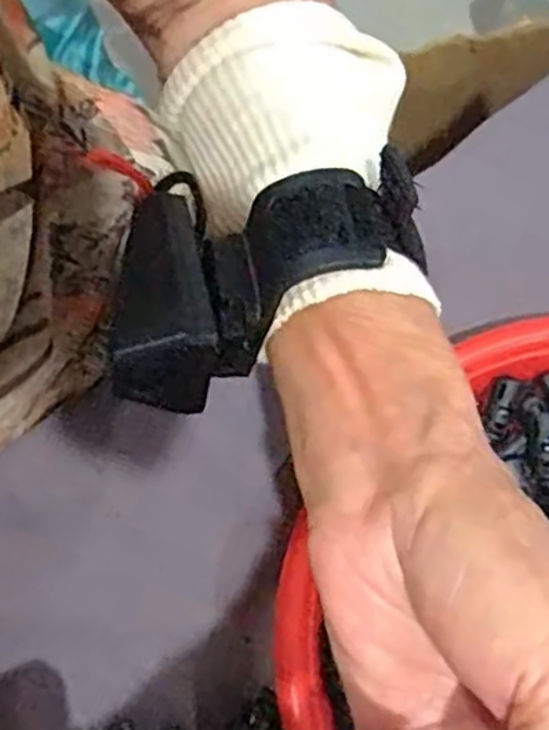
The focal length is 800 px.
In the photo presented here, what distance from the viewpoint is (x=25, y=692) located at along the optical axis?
0.340m

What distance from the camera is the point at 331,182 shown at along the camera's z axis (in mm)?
237

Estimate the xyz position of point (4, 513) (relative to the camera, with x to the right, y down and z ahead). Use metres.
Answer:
(-0.115, 0.064, 0.357)

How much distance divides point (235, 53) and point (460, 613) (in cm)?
19.1

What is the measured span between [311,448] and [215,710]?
0.168 m

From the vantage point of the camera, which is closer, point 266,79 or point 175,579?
point 266,79

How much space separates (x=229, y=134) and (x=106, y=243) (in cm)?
11.0

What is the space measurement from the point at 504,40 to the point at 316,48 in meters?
0.445

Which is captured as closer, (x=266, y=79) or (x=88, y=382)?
(x=266, y=79)

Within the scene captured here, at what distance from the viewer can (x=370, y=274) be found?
0.222 metres

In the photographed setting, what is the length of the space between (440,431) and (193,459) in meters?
0.182

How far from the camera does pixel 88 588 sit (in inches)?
13.61

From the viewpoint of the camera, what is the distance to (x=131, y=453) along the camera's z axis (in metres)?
0.360

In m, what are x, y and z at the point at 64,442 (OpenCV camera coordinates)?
(-0.091, 0.035, 0.362)

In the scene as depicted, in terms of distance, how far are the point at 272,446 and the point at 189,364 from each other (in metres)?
0.126

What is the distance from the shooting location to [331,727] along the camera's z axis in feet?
0.998

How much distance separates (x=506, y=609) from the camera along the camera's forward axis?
159 mm

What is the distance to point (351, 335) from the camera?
215mm

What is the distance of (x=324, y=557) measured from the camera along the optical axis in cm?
19.3

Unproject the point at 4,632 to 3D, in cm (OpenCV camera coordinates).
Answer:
(-11.2, 11.3, 34.6)
